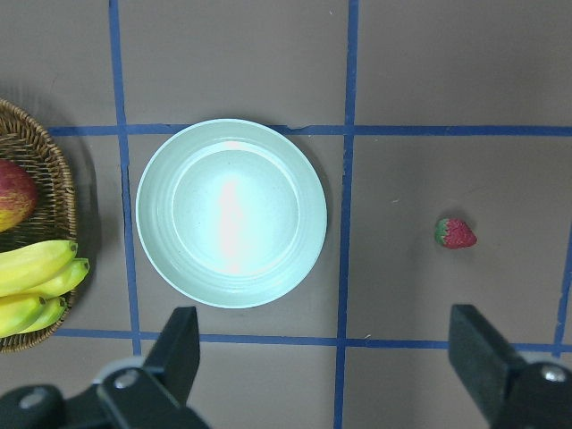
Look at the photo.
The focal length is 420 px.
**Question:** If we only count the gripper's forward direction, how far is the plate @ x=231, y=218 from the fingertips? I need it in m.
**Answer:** Still 0.283 m.

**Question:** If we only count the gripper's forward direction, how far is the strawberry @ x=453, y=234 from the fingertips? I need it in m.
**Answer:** Still 0.256 m.

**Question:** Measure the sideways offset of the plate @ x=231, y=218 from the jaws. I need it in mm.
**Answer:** Maybe 84 mm left.

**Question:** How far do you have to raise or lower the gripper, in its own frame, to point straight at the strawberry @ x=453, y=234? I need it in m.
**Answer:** You'd move 0.035 m down.

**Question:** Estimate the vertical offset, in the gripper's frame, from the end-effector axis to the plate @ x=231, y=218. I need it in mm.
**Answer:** It's 26 mm down.

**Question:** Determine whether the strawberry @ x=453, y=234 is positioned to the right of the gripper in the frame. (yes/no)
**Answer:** Yes

